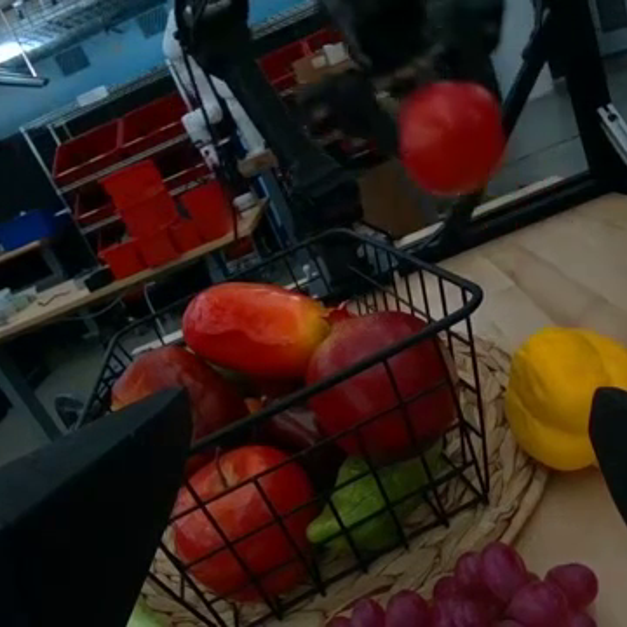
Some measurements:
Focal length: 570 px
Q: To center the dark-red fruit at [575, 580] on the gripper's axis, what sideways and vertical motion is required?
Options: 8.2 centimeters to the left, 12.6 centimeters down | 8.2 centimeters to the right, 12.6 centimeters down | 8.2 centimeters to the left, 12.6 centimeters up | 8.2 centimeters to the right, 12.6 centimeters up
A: 8.2 centimeters to the right, 12.6 centimeters down
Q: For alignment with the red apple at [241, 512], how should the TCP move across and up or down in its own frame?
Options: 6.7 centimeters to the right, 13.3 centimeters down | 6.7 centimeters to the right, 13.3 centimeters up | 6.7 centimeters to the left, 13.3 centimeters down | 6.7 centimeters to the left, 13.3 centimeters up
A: 6.7 centimeters to the left, 13.3 centimeters down
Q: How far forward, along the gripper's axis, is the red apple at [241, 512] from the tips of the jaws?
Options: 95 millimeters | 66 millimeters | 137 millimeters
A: 137 millimeters
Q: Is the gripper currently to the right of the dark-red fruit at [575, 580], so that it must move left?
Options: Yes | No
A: No
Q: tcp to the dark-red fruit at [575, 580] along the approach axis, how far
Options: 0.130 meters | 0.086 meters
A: 0.086 meters
